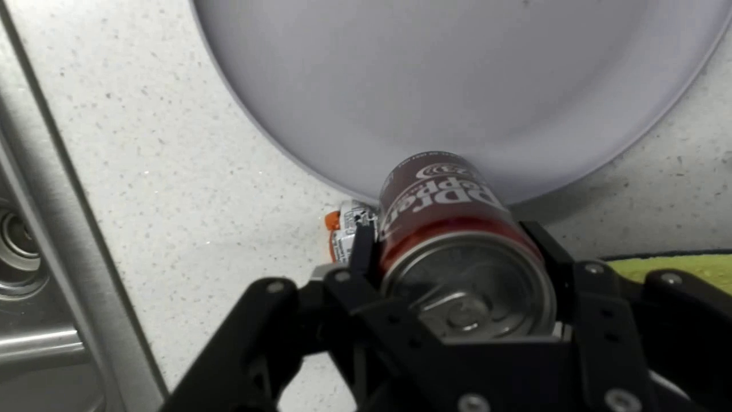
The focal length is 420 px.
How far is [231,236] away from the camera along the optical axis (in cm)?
26.2

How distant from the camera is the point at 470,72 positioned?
222 mm

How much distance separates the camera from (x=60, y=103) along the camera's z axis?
241mm

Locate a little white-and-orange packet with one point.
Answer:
(346, 241)

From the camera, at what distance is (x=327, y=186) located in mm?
249

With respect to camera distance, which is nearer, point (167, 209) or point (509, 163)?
point (509, 163)

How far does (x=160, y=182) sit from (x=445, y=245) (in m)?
0.197

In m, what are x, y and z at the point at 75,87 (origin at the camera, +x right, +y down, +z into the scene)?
(-0.168, -0.065, 0.238)

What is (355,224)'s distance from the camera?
9.25 inches

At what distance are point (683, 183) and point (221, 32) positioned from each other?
267 mm

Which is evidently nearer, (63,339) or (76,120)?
(76,120)

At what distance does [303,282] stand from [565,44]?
20.4 centimetres

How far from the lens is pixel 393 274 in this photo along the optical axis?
0.434 feet

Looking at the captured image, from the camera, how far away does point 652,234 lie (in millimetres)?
249

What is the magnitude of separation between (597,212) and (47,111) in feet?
1.075

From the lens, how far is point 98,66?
0.767 ft

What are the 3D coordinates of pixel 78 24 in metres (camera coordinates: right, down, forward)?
(-0.159, -0.096, 0.227)

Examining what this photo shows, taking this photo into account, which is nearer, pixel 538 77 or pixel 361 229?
pixel 361 229
